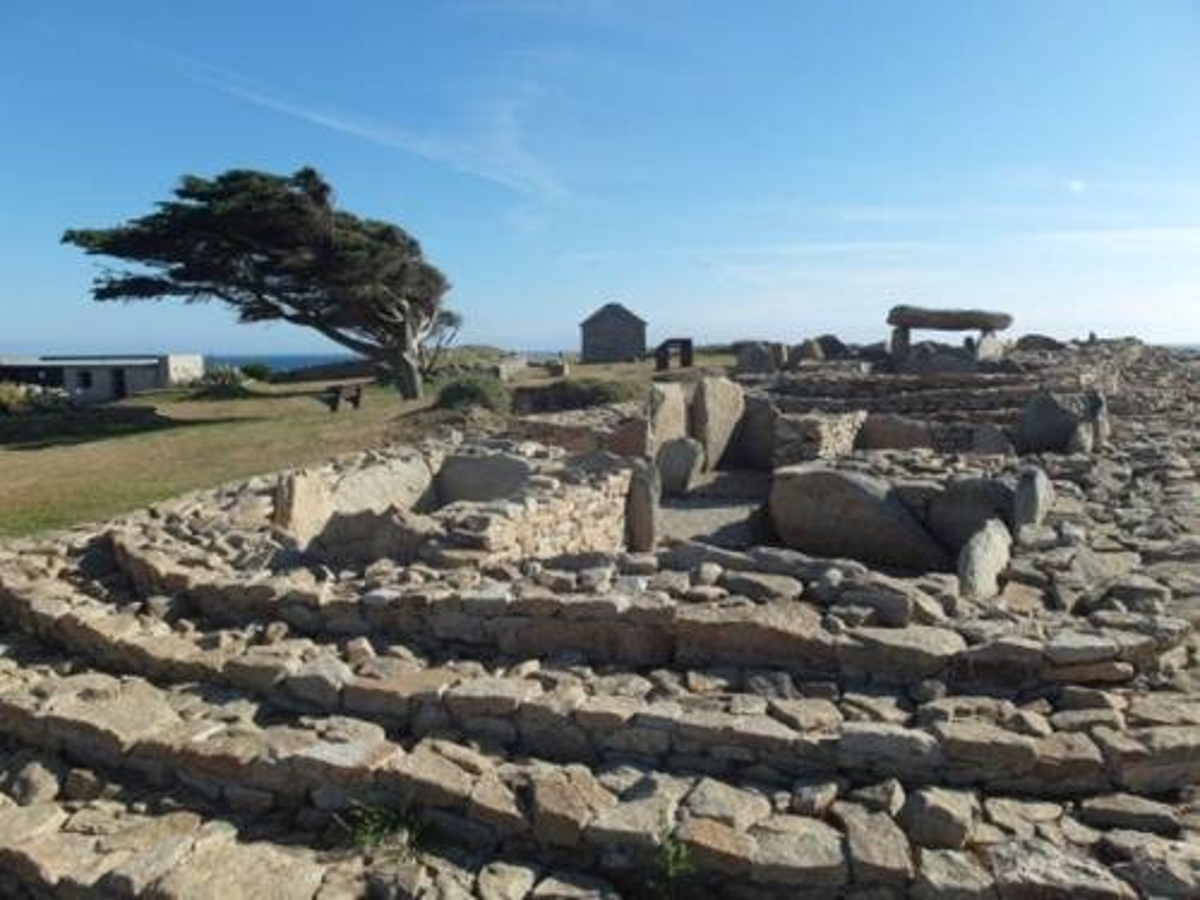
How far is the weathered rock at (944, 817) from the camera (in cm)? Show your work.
Opposite edges: (900, 815), (979, 815)
True size: about 28.9 cm
Size in the image = 979 - 900 = 79 px
Focal length: about 950 px
Distance = focal length * true size / size in the image = 950 * 28.9 / 79 = 347.5 cm
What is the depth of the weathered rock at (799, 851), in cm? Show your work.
Opposite edges: (751, 856), (845, 856)
True size: about 34.1 cm
Size in the image = 845 - 751 = 94 px
Distance = focal length * true size / size in the image = 950 * 34.1 / 94 = 344.6 cm
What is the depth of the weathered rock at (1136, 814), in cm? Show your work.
Opposite edges: (1078, 807), (1180, 819)
True size: about 37.8 cm
Size in the image = sqrt((1180 - 1078)^2 + (819 - 807)^2) = 103 px
Distance = focal length * true size / size in the image = 950 * 37.8 / 103 = 348.6 cm
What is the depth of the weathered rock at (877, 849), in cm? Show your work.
Opposite edges: (859, 804), (887, 885)
True size: about 30.9 cm
Size in the image = sqrt((887 - 859)^2 + (885 - 804)^2) = 86 px
Distance = focal length * true size / size in the image = 950 * 30.9 / 86 = 341.3 cm
